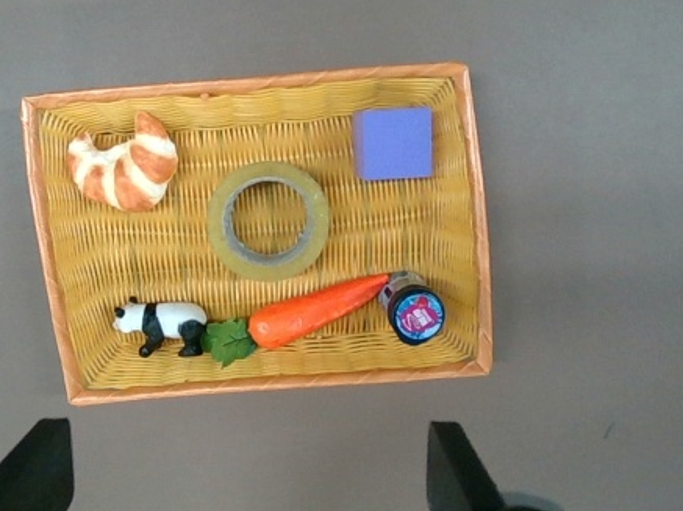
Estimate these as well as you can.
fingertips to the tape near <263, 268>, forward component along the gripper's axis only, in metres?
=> 0.396 m
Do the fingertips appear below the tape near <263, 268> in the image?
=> yes
